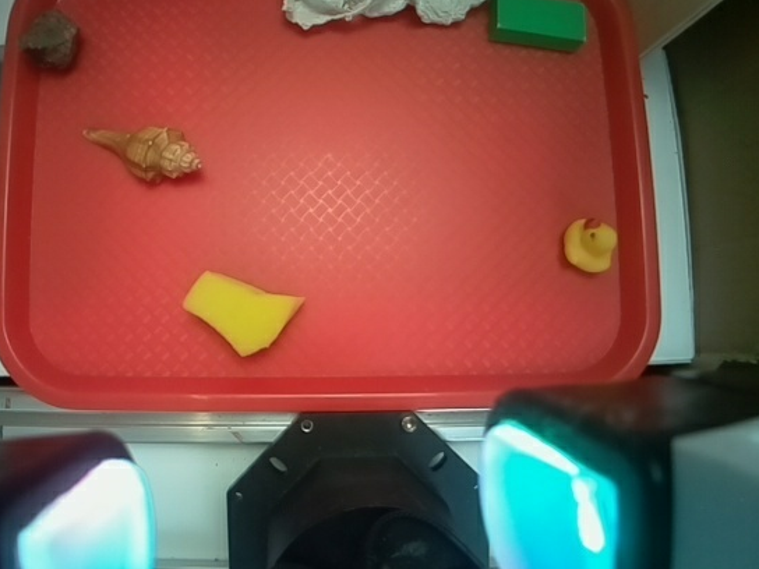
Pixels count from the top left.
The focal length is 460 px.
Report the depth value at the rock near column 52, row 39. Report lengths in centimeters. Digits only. 27
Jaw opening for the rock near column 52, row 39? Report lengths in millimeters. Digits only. 33
